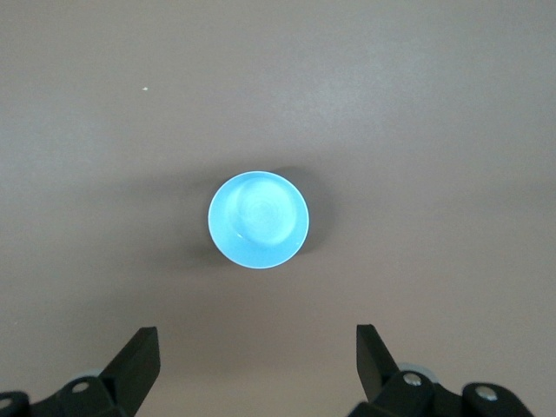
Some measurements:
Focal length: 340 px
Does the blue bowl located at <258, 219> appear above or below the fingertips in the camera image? above
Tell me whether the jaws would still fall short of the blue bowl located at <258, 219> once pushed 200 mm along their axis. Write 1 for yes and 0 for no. 1
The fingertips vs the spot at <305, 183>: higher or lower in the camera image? lower
